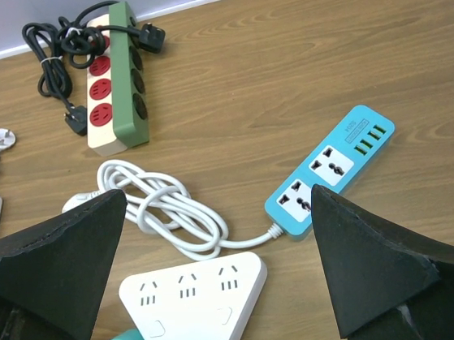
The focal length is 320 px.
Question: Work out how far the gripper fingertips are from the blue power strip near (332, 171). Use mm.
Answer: around 207 mm

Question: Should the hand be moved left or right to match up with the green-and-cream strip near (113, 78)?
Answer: left

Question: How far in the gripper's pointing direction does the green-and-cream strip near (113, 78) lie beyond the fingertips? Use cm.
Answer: around 27.8 cm

